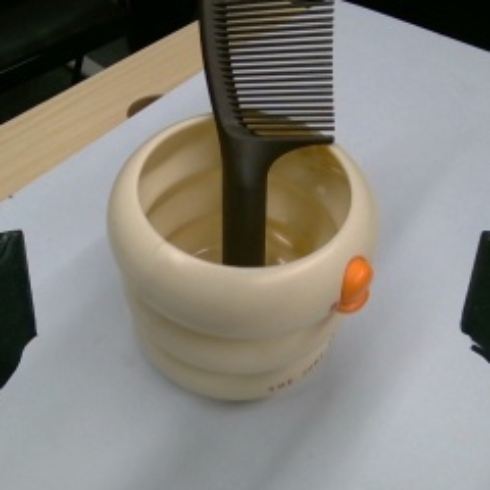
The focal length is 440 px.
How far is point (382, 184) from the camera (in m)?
0.303
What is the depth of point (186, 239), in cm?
23.8
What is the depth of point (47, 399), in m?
0.209
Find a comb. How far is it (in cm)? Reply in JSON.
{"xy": [266, 35], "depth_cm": 16.8}
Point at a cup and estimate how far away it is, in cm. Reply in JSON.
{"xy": [235, 323], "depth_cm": 14.6}
